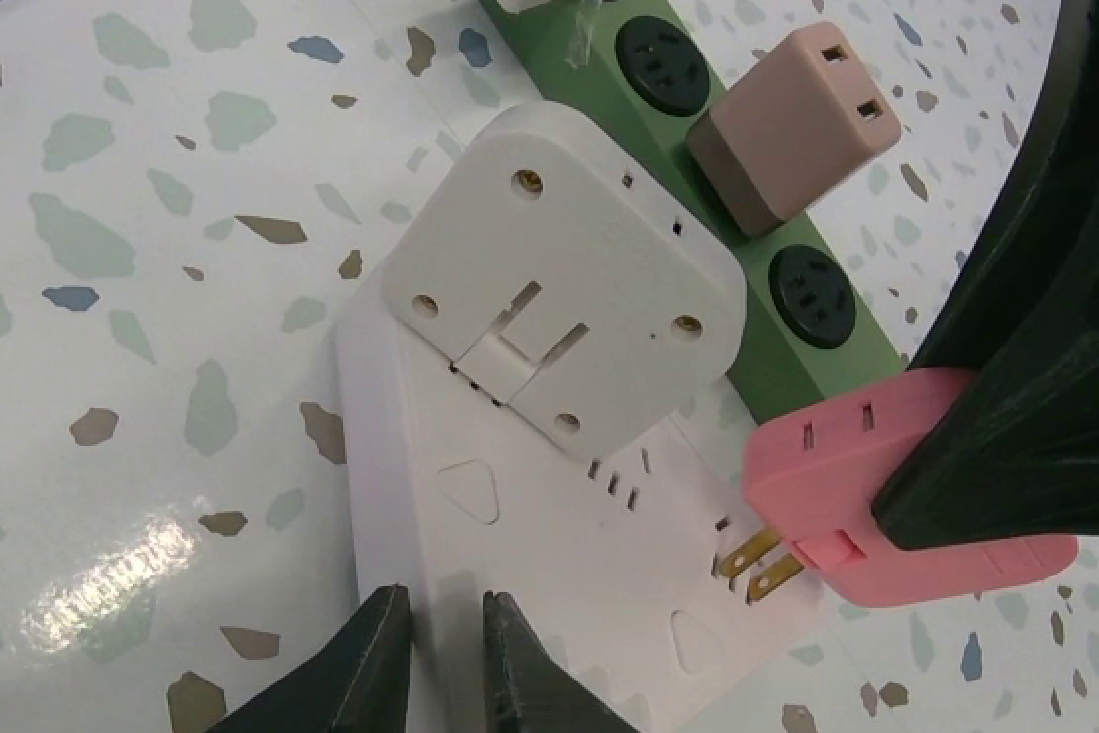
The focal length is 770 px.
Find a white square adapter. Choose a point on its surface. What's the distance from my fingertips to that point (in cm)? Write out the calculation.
Where the fingertips would meet: at (445, 605), depth: about 14.8 cm
White square adapter: at (555, 294), depth: about 14.7 cm
Ahead = object depth - fingertip depth = 14.7 - 14.8 = -0.1 cm
Right of the fingertips: about 2.1 cm
Down from the fingertips: about -5.9 cm
Total distance = sqrt(ahead^2 + right^2 + down^2) = sqrt((-0.1)^2 + 2.1^2 + (-5.9)^2) = 6.3 cm
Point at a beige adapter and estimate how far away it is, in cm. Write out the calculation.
Position in the image: (802, 125)
Opposite edges: (748, 73), (832, 187)
Span in the image = sqrt((832 - 748)^2 + (187 - 73)^2) = 142 px
True span: about 3.9 cm
Depth = focal length * true span / span in the image = 770 * 3.9 / 142 = 21.1 cm
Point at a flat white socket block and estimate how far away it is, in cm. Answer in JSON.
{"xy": [515, 512], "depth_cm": 16.6}
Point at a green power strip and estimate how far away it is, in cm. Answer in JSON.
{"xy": [773, 294], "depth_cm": 24.4}
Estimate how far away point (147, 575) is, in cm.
16.9
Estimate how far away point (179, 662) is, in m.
0.17
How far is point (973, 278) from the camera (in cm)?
13.6
